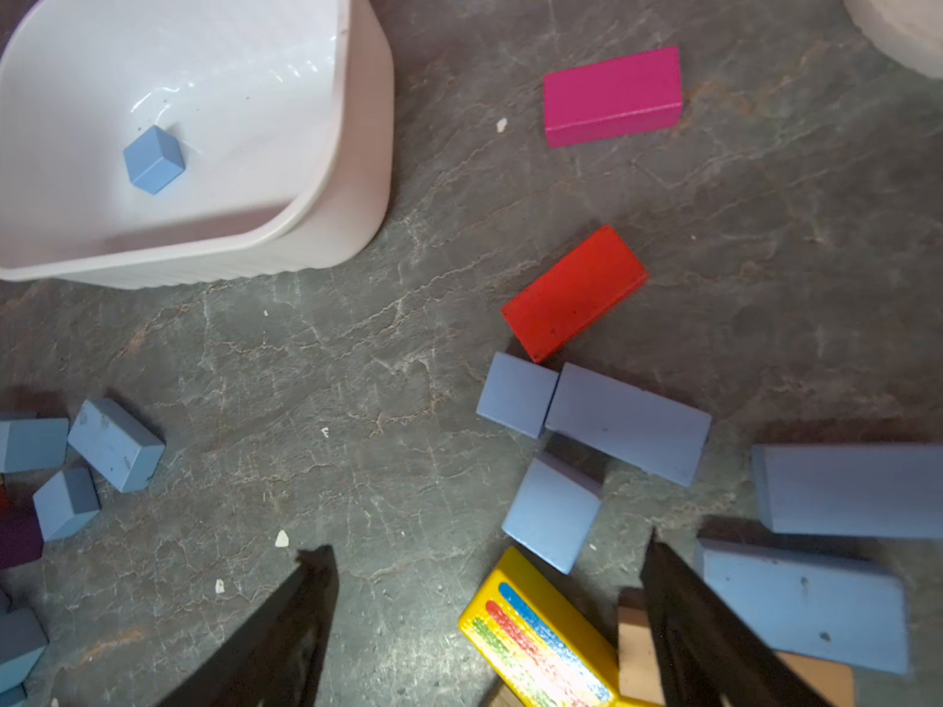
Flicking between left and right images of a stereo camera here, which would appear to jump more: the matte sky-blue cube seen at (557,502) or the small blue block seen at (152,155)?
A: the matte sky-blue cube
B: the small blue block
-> A
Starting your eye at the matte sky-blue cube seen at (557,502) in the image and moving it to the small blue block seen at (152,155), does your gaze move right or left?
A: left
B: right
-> A
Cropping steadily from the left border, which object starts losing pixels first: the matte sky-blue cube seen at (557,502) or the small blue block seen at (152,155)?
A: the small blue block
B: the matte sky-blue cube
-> A
